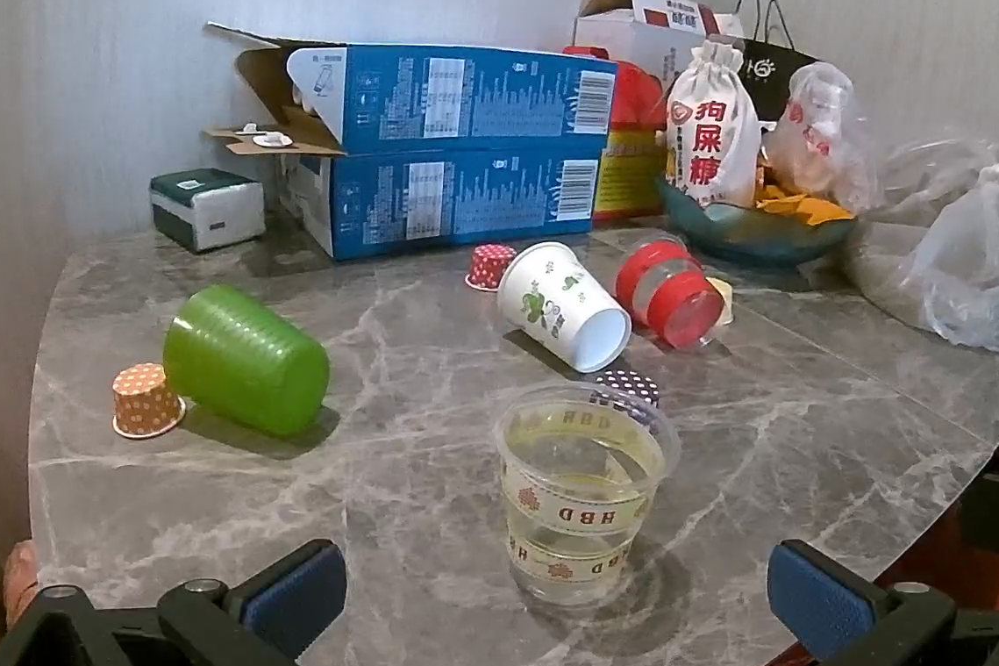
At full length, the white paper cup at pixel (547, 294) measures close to 98 mm.
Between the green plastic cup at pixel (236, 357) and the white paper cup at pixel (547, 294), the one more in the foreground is the green plastic cup.
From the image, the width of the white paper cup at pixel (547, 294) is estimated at 56 mm.
